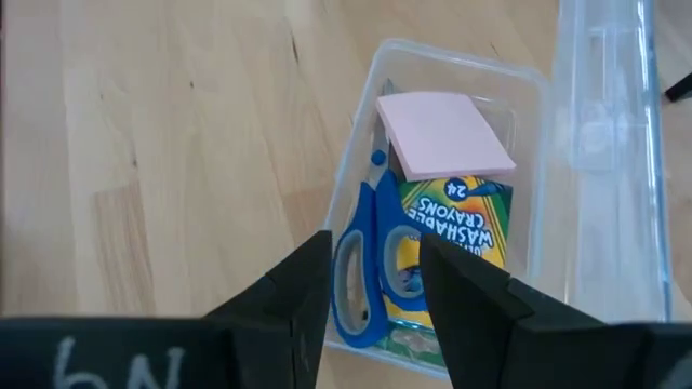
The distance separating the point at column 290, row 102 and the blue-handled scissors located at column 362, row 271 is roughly 15 centimeters.
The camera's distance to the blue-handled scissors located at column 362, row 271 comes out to 20 centimeters.
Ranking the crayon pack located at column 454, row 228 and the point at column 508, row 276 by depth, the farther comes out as the crayon pack located at column 454, row 228.
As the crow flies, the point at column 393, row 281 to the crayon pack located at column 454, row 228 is 5 centimeters.
